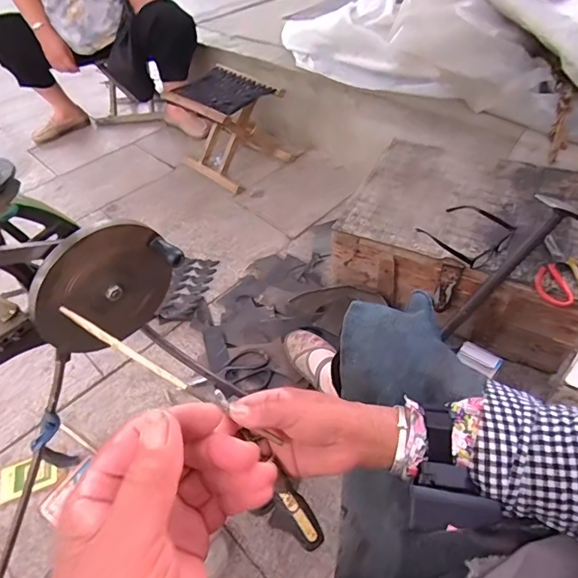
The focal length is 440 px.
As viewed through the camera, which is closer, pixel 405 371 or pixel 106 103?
pixel 405 371

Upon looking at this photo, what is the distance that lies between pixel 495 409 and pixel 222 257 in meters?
0.976

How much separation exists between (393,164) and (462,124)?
24.7cm

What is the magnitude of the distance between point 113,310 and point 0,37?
1354 mm

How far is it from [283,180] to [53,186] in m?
0.859

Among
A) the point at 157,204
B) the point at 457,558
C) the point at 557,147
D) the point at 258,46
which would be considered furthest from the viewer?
the point at 258,46

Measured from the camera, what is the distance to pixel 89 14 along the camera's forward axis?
138.2cm

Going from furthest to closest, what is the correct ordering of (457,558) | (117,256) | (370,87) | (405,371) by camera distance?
(370,87) > (117,256) > (405,371) > (457,558)

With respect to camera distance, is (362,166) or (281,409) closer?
(281,409)

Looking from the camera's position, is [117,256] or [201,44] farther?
[201,44]

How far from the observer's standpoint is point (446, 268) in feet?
2.727

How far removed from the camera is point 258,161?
1.507 meters

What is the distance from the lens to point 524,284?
2.538 ft

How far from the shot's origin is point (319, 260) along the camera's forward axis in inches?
45.98

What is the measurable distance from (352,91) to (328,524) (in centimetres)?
109.1

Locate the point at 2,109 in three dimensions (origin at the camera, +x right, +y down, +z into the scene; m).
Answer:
(-1.344, -0.844, 2.046)

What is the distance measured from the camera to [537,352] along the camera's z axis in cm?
88.9

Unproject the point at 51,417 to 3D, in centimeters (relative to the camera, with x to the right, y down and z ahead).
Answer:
(-32.9, 17.8, 60.3)

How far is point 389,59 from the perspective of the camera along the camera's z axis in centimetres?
113.5

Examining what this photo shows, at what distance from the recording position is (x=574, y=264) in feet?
2.492

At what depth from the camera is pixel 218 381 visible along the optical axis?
2.307 feet

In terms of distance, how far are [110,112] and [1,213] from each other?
1586mm

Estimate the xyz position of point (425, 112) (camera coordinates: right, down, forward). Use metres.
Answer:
(0.356, -0.460, 1.140)
